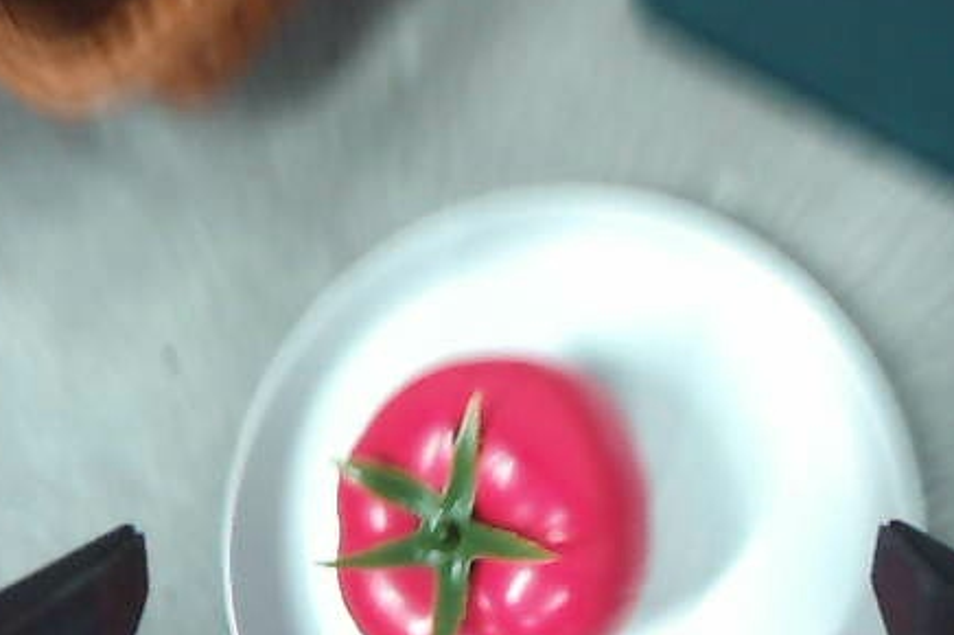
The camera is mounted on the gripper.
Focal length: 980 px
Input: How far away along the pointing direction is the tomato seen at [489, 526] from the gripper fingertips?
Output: Approximately 3.1 in
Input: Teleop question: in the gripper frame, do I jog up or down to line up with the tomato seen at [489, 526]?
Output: Down
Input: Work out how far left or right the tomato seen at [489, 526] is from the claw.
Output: Left by 0.2 in
